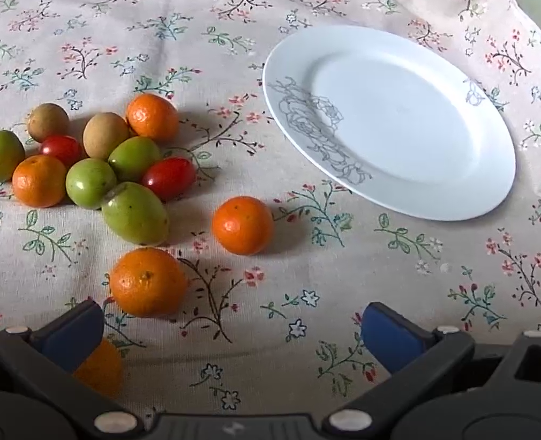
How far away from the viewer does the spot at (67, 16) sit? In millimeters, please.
311
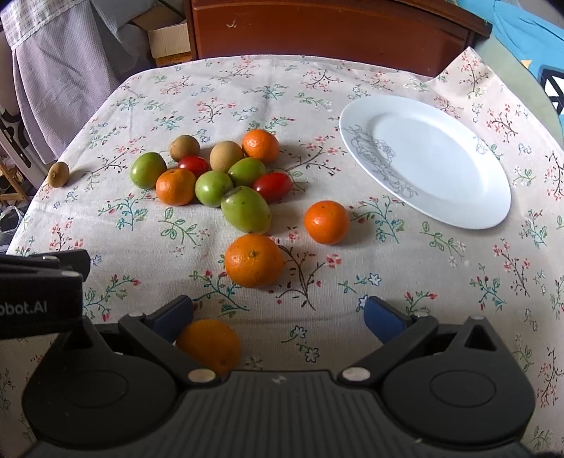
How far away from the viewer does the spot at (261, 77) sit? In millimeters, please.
320
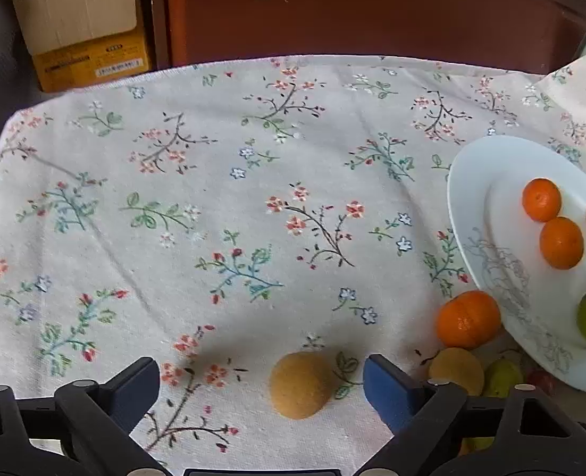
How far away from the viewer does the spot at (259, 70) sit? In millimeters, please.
291
